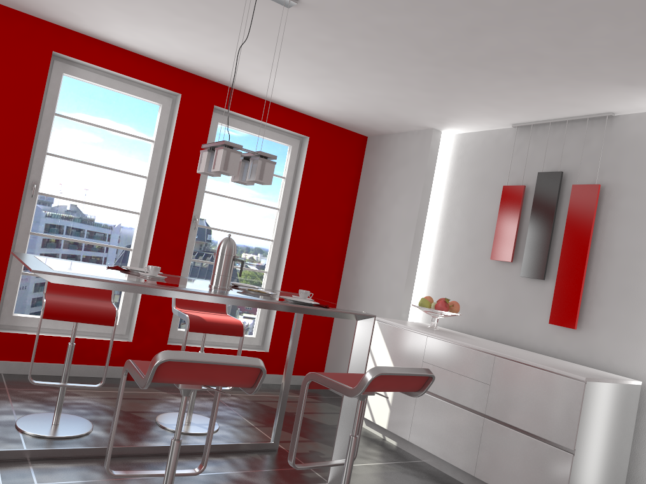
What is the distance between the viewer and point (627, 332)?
11.7 ft

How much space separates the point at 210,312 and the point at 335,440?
4.46 feet

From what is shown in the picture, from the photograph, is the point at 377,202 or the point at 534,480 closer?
the point at 534,480

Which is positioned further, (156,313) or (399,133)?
(399,133)

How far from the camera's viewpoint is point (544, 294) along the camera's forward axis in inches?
161

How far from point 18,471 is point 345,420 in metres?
1.61

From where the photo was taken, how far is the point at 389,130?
5.44 metres

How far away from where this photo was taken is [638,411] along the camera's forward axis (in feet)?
11.3

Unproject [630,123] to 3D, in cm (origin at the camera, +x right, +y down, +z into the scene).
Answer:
(207, -80, 380)

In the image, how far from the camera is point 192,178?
15.9 feet

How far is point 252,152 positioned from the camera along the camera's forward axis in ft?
9.48

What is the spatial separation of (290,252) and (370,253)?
772 millimetres

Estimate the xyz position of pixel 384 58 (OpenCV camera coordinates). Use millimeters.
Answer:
(396, -1188, 3655)

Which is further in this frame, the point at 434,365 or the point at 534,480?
the point at 434,365

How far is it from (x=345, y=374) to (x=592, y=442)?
158cm

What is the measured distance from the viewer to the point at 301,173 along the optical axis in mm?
5460

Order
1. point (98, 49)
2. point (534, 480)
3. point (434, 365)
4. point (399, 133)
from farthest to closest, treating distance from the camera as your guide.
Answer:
1. point (399, 133)
2. point (98, 49)
3. point (434, 365)
4. point (534, 480)

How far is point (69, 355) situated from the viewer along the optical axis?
130 inches

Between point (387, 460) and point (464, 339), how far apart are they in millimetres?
978

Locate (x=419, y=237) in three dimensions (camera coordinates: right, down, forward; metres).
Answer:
(0.86, -0.04, 5.06)

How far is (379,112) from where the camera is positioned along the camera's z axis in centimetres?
490

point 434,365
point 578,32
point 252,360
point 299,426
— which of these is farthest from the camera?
point 434,365

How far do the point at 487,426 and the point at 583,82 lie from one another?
2190 mm
